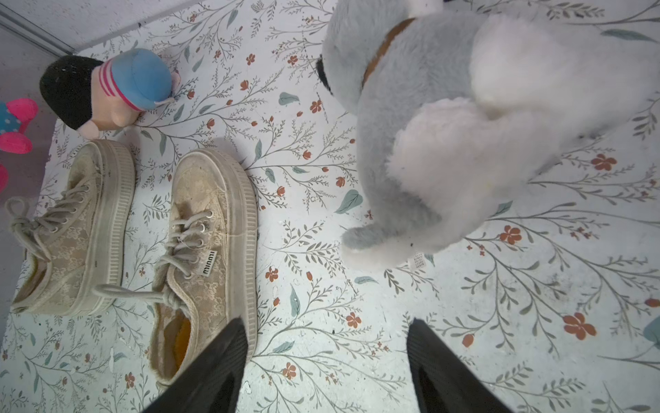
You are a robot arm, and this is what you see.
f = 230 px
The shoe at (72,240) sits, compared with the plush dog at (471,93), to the left in the photo.
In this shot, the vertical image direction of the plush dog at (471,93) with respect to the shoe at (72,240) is up.
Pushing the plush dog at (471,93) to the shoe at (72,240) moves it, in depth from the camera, farther
